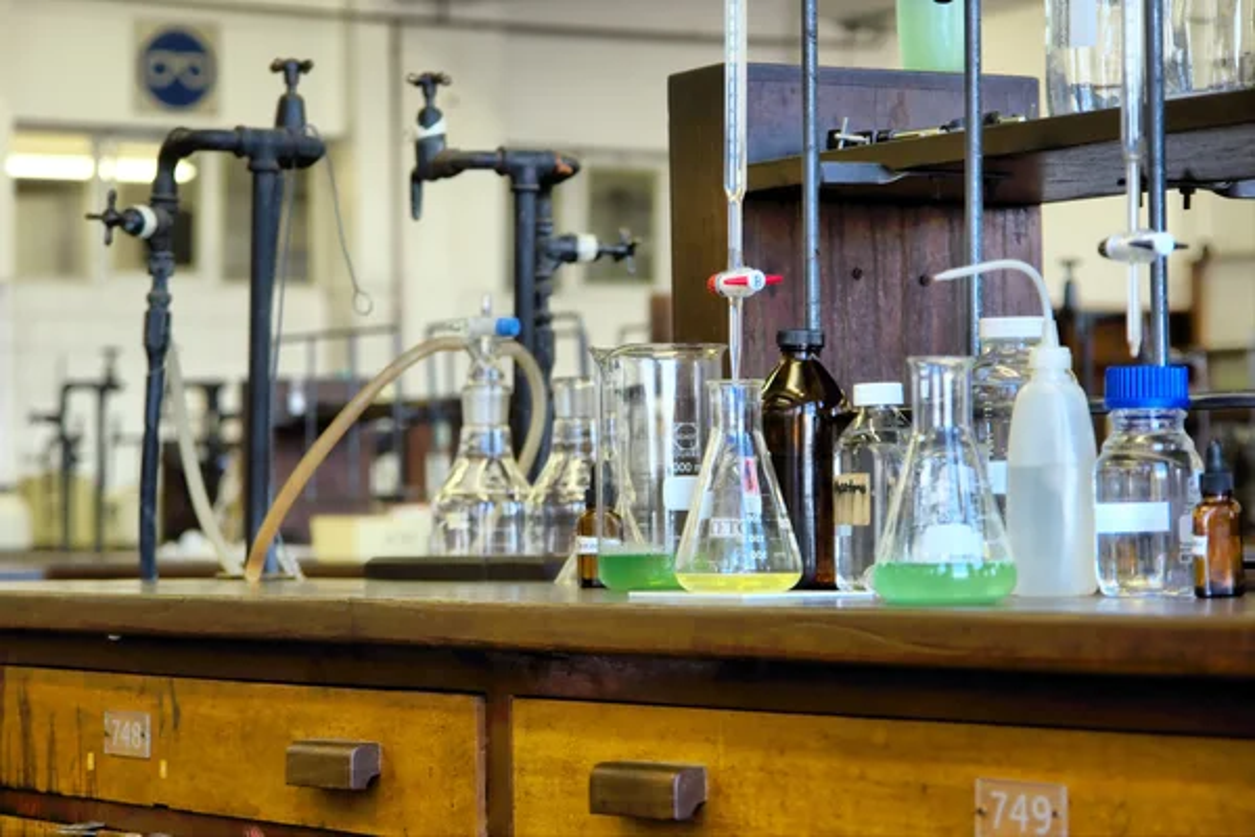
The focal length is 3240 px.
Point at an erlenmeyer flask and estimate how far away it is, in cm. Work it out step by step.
Location: (942, 503)
Endpoints: (940, 358), (944, 603)
Apparent size = √((944 - 940)² + (603 - 358)²) = 245 px
True size ≈ 14.3 cm
Depth = focal length × true size / apparent size = 3240 × 14.3 / 245 = 189.1 cm
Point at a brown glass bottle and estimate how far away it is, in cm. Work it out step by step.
Location: (806, 446)
Endpoints: (795, 329), (816, 589)
Apparent size = √((816 - 795)² + (589 - 329)²) = 261 px
True size ≈ 16.7 cm
Depth = focal length × true size / apparent size = 3240 × 16.7 / 261 = 207.3 cm
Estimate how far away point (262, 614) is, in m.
2.126
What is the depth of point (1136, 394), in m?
1.894
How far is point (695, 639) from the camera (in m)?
1.850
